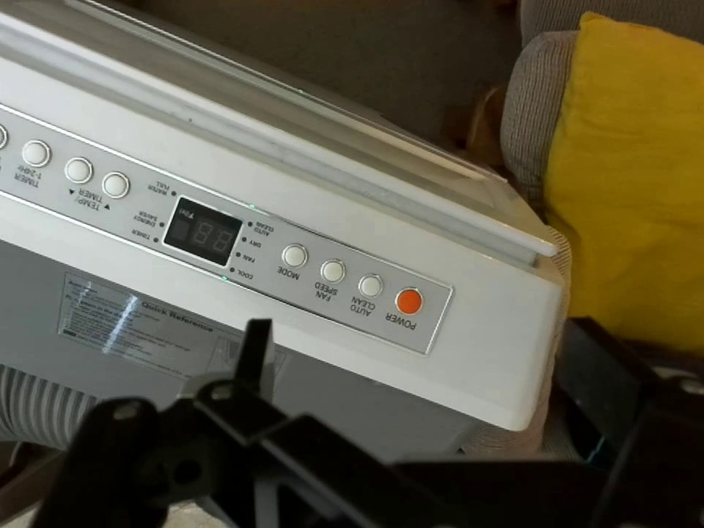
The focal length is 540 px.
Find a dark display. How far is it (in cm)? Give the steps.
Location: (203, 229)
Endpoints: (171, 219), (234, 244)
Span in pixels = sqrt((234 - 171)**2 + (244 - 219)**2) = 68 px
Real span ~ 4.1 cm
Distance = focal length * real span / span in pixels = 540 * 4.1 / 68 = 32.6 cm
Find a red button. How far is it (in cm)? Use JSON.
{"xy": [408, 301], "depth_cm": 34.5}
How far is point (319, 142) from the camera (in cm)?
34.0
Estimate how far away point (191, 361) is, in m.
0.382
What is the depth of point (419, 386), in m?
0.353
